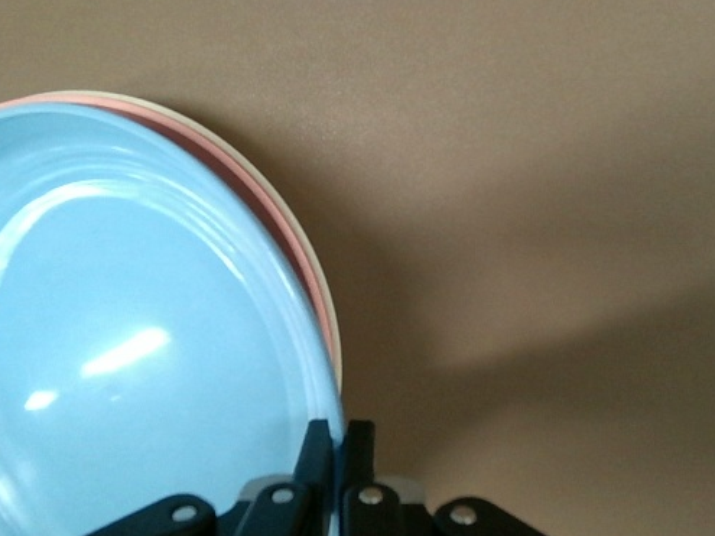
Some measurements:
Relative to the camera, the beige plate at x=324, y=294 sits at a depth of 191 mm.
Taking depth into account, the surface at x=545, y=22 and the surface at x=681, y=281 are 104 mm apart.
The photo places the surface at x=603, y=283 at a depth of 200 mm.
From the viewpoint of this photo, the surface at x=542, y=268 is 204 mm away.
